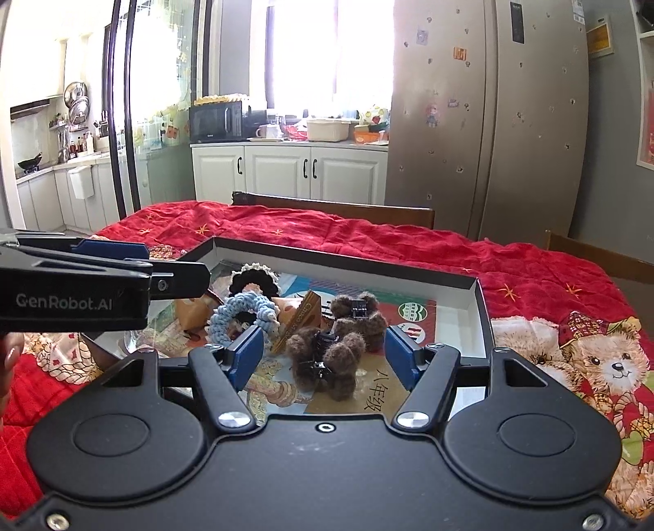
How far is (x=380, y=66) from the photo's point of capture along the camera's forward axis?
5.667 feet

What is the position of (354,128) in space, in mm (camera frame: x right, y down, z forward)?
(179, -786, 1746)

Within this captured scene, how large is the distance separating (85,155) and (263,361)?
12.285ft

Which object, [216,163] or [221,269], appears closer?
[221,269]

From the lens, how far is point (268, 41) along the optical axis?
1860 mm

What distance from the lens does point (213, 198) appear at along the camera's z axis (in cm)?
202.3

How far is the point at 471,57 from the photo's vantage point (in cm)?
93.1

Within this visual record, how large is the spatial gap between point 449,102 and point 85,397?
1.32 m

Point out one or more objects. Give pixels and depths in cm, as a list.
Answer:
- tan snack packet (301, 321): 23.1 cm
- light blue knitted scrunchie (241, 313): 25.4 cm
- black scrunchie (251, 278): 28.9 cm
- shallow black-rimmed box (477, 294): 27.4 cm

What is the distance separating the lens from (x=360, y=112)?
1.80m

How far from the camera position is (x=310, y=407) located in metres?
0.20

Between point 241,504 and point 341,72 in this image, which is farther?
point 341,72

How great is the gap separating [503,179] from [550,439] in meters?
1.33

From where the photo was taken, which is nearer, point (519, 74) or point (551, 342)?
point (551, 342)

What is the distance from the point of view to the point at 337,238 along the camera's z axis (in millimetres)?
459

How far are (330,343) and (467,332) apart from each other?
144 mm

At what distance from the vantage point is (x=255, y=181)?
6.100 feet

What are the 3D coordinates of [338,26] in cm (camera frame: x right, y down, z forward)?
(9.3, -161.4, 167.8)
